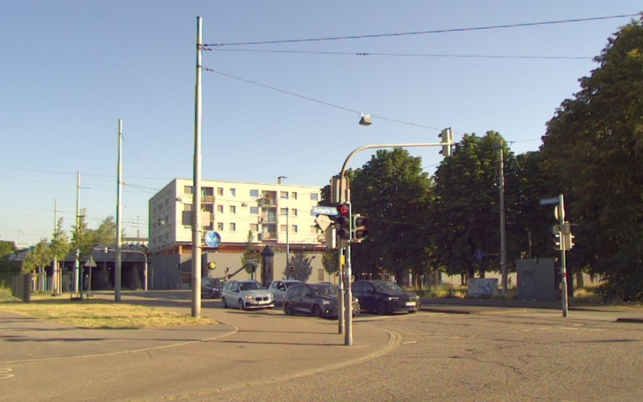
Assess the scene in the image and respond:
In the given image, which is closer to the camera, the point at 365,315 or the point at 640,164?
the point at 365,315

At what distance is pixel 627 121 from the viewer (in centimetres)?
3057

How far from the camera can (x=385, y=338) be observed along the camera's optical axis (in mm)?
13919

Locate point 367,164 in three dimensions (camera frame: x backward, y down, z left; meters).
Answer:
(-57.43, -3.30, -4.53)

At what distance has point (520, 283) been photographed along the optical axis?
37.7 meters

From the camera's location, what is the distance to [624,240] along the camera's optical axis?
1269 inches

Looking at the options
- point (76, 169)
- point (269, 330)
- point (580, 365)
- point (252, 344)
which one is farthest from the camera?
point (76, 169)

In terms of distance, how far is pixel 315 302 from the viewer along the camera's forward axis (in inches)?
922

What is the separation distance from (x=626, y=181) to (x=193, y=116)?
987 inches

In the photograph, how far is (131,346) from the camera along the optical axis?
1206 cm

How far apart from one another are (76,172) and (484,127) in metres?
35.6

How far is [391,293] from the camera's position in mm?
24362

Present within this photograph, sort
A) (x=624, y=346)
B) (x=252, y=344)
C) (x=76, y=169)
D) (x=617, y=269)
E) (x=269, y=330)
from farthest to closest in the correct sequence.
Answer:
(x=76, y=169) > (x=617, y=269) > (x=269, y=330) > (x=252, y=344) > (x=624, y=346)

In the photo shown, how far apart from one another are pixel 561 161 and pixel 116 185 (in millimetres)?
25192

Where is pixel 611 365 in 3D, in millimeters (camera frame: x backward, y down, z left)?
(-8874, 2440, -4465)

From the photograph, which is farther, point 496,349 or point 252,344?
point 252,344

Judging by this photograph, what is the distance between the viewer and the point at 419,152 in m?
56.7

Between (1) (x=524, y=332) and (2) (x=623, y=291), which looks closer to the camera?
(1) (x=524, y=332)

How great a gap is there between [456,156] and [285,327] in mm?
36715

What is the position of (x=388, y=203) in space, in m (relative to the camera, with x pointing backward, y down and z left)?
(-55.86, 0.21, -6.38)

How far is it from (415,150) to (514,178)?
33.0ft

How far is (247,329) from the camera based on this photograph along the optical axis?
15.3m

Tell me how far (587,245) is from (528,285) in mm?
4409
